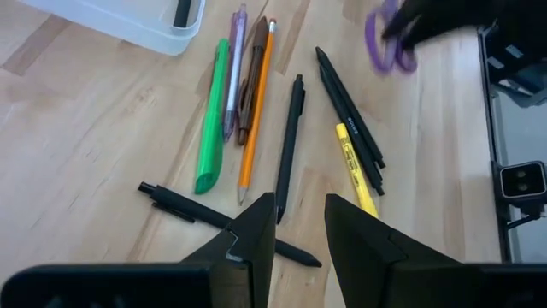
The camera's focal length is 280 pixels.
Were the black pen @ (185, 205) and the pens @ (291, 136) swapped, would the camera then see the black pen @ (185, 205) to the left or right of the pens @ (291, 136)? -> Right.
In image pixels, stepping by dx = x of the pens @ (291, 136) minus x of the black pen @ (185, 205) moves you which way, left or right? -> Right.
